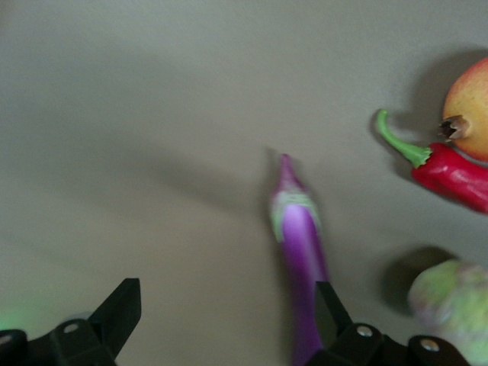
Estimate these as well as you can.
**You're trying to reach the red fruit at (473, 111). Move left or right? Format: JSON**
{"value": "right"}

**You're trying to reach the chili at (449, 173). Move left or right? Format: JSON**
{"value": "right"}

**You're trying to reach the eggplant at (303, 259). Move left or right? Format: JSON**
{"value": "right"}

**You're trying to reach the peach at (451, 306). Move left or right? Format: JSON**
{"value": "right"}

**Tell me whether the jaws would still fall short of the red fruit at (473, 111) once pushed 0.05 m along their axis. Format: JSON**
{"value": false}

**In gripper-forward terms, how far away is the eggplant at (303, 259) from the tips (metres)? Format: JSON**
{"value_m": 0.077}

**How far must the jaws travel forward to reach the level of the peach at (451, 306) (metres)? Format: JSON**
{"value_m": 0.050}

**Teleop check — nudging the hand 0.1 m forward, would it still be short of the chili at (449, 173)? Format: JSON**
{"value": false}

